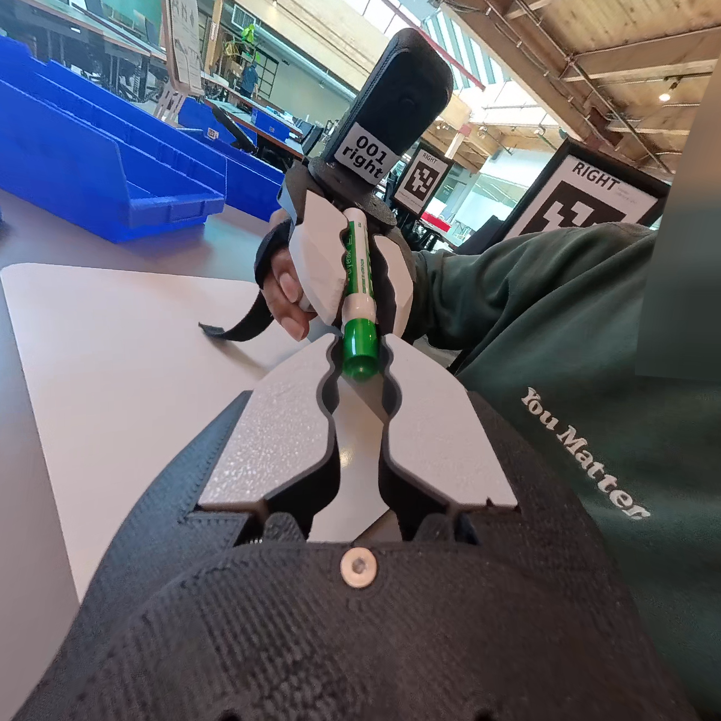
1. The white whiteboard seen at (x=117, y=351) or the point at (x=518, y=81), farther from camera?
the point at (x=518, y=81)
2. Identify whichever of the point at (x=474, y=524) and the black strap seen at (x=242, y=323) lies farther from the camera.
the black strap seen at (x=242, y=323)
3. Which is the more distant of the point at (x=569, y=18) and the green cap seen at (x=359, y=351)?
the point at (x=569, y=18)
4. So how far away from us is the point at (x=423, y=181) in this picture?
about 157 centimeters
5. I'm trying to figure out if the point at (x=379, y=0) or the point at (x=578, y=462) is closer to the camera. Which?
the point at (x=578, y=462)
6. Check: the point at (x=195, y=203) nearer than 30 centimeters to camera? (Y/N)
N
